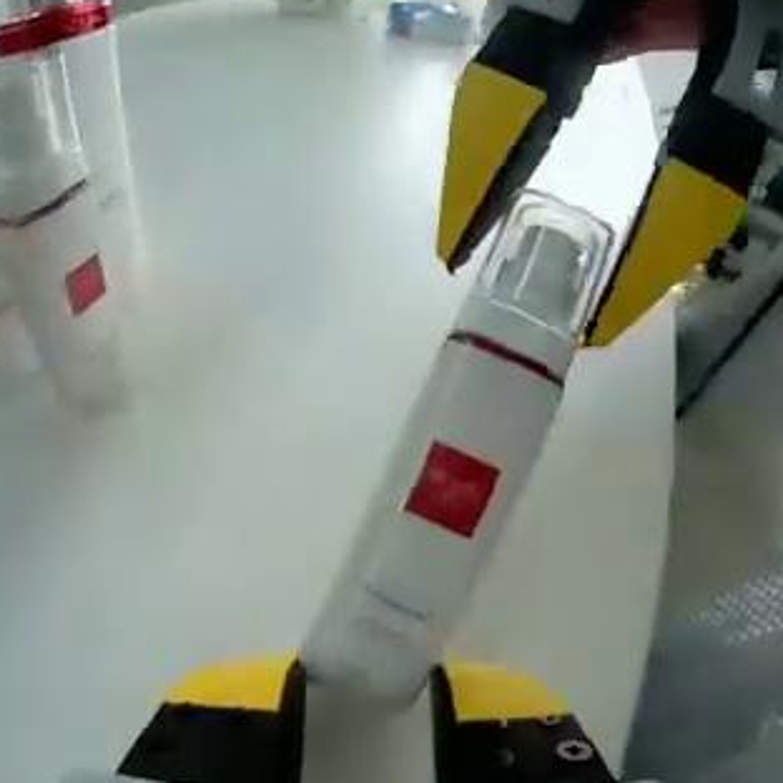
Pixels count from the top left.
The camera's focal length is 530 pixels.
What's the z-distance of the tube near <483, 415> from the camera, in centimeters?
10.4 centimeters.
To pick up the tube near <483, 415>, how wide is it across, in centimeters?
2.8 centimeters.
